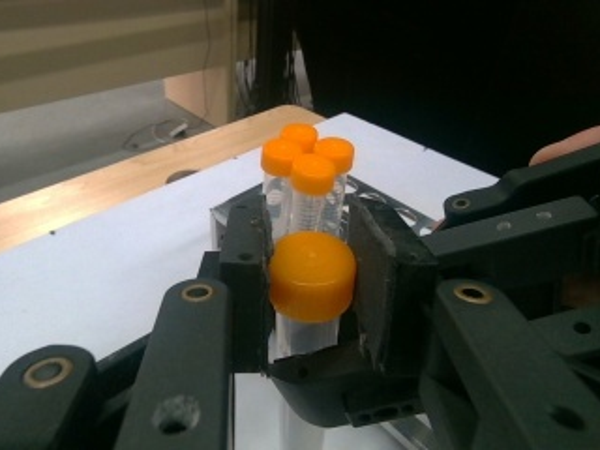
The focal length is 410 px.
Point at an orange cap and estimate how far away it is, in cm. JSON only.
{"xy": [312, 265], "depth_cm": 8.7}
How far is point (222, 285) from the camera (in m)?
0.071
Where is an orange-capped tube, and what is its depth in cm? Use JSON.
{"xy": [300, 134], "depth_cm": 21.8}
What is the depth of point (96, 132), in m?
1.991
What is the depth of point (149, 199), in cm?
38.4
